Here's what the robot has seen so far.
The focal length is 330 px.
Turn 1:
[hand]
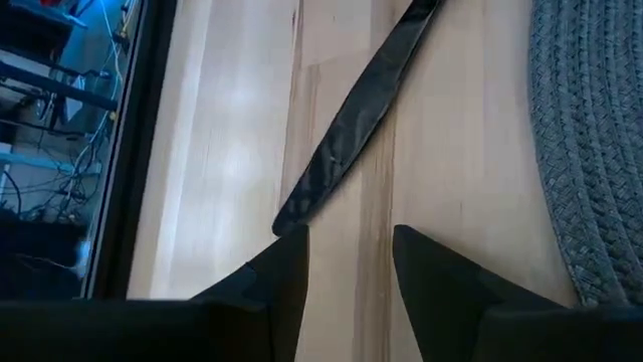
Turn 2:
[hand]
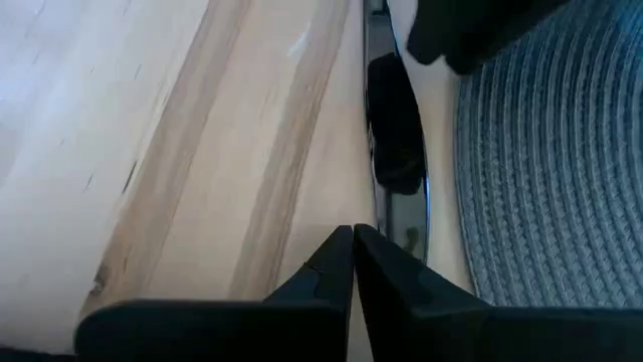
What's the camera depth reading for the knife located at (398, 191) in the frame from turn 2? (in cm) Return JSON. {"result_cm": 10.8}
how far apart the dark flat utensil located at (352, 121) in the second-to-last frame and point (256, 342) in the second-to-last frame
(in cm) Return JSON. {"result_cm": 9.2}
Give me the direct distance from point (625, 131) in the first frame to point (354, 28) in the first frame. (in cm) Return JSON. {"result_cm": 9.7}
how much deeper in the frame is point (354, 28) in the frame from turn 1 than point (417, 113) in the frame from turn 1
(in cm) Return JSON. {"result_cm": 2.4}
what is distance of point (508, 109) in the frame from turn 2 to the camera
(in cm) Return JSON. {"result_cm": 11.6}
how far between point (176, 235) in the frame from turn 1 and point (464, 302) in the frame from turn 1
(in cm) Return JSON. {"result_cm": 16.2}
